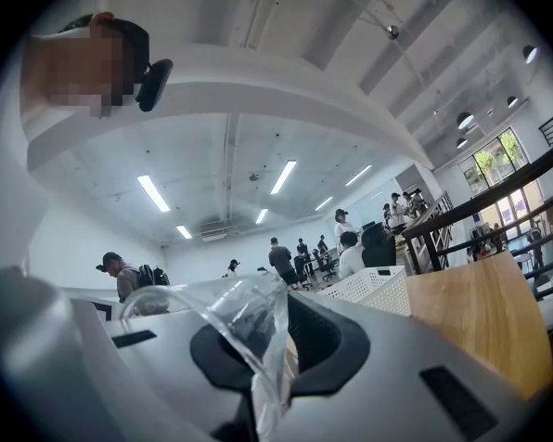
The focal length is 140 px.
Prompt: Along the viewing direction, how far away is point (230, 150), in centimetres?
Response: ~252.1 cm

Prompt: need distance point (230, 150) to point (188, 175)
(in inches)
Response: ~43.1 in

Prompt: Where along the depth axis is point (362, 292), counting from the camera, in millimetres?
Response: ~561 mm

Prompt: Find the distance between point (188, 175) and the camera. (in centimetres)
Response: ~271.2 cm

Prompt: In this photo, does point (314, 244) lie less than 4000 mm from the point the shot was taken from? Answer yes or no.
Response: no

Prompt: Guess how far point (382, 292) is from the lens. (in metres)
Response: ~0.345 m

